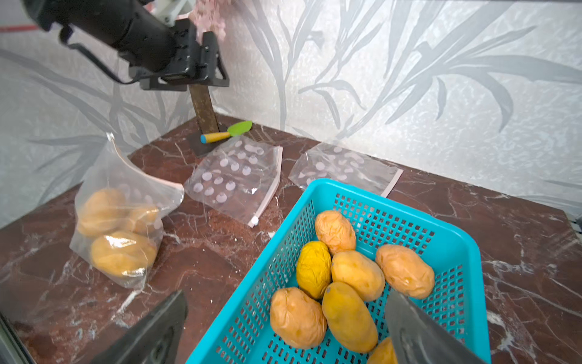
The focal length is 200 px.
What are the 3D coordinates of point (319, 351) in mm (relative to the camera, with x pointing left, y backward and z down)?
(-52, -293, 225)

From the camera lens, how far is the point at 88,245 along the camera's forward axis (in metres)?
0.344

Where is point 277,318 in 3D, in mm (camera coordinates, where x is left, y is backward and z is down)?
(10, -279, 171)

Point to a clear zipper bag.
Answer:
(119,220)

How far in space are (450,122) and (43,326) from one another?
2.912ft

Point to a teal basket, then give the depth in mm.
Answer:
(284, 228), 319 mm

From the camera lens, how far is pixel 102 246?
33.7cm

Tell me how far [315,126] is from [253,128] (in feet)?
0.731

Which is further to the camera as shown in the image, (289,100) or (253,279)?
(289,100)

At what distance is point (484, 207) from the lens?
0.478 metres

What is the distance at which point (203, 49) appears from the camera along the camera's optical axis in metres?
0.279

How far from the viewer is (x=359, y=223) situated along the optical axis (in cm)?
39.3

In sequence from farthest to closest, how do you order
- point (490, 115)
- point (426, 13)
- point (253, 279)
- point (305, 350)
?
point (490, 115) > point (426, 13) > point (305, 350) > point (253, 279)

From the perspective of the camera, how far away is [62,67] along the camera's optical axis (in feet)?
1.684

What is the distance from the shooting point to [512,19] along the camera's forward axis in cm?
37.6

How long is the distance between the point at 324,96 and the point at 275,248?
0.489 m

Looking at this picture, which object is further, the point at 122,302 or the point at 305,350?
the point at 122,302

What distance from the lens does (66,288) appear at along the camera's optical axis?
36.2 cm

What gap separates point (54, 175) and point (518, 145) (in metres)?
1.175
